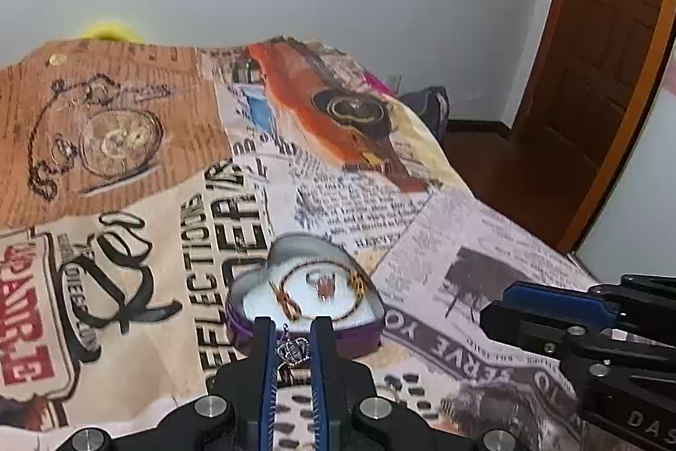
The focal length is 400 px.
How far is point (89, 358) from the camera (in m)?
0.233
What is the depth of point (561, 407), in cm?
20.2
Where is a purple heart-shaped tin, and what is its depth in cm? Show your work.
Position in the image: (310, 294)
Opposite edges: (231, 288), (381, 299)
Size in the image = √((381 - 231)² + (299 - 288)²) = 150 px
Physical size ≈ 9.8 cm
Depth = focal length · physical size / size in the image = 400 · 9.8 / 150 = 26.1 cm
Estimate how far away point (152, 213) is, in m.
0.372
